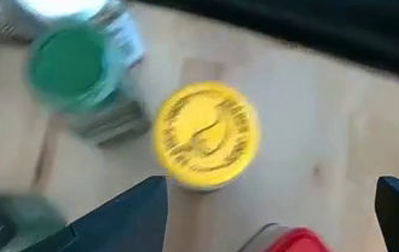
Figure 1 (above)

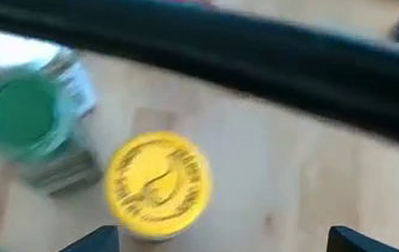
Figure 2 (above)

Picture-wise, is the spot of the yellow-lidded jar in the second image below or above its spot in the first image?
below
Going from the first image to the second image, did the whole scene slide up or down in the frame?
down
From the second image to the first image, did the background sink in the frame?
no
